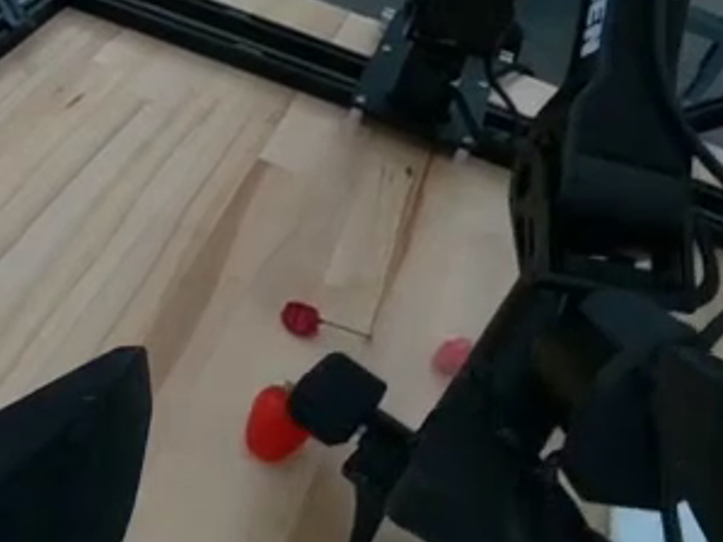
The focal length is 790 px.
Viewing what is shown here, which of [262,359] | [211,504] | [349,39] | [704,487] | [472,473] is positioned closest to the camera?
[704,487]

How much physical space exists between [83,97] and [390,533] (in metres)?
0.453

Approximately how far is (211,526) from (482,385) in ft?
0.598

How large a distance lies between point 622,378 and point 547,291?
6.3cm

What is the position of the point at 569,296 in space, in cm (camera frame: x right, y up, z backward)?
(9.2, -1.1, -35.1)

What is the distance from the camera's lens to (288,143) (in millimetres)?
708

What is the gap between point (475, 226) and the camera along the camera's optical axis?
2.291 feet

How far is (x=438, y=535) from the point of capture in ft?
1.163

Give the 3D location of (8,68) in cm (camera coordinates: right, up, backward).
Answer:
(-31.2, 17.8, -67.3)

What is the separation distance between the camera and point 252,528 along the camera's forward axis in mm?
452

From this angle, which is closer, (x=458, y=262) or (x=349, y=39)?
(x=458, y=262)

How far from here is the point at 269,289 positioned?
582 millimetres

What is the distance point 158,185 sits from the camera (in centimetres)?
62.6

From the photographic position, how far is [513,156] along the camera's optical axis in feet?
2.517

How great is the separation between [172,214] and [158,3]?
307mm

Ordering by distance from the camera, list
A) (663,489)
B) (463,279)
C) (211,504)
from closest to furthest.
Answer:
(663,489) → (211,504) → (463,279)

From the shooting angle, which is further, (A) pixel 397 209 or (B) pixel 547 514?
(A) pixel 397 209

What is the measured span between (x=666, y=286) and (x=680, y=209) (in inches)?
1.40

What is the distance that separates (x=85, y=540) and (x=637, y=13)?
0.344m

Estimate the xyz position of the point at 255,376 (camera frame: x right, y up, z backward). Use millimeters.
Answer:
(-72, -70, -524)

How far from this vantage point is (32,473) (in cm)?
7.3

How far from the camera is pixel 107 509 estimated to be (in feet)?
0.298
